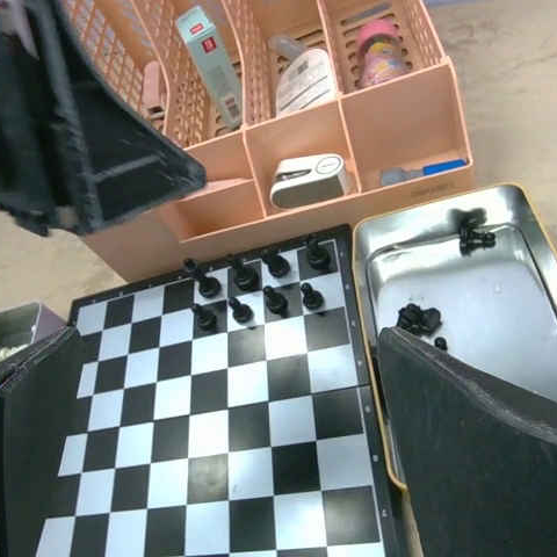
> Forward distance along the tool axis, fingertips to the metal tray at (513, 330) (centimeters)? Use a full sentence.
The fingertips would draw level with the metal tray at (513, 330) after a forward move of 10.1 cm.
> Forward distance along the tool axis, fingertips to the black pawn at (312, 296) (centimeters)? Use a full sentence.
The fingertips would draw level with the black pawn at (312, 296) after a forward move of 15.1 cm.
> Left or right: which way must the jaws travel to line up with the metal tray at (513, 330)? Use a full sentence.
With respect to the fingers, the metal tray at (513, 330) is located on the right.
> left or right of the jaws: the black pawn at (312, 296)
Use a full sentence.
The side of the gripper that the black pawn at (312, 296) is on is the right.
